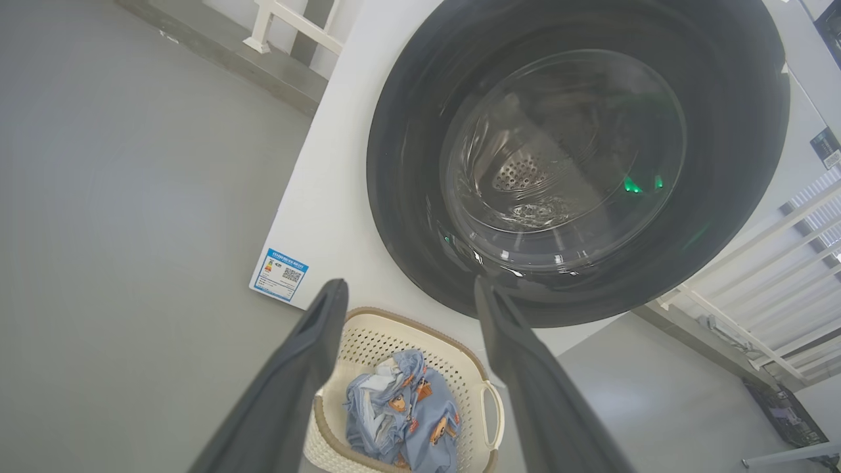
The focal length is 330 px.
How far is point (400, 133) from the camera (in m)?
0.360
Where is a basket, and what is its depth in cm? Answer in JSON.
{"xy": [421, 335], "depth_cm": 57.1}
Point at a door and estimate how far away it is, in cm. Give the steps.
Pixel: (407, 132)
Opposite edges: (366, 163), (776, 163)
Size in pixels = 776 - 366 = 410 px
Actual size ≈ 47.0 cm
Depth = focal length × actual size / size in pixels = 330 × 47.0 / 410 = 37.8 cm
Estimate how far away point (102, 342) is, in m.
0.405
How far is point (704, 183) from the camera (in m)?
0.393
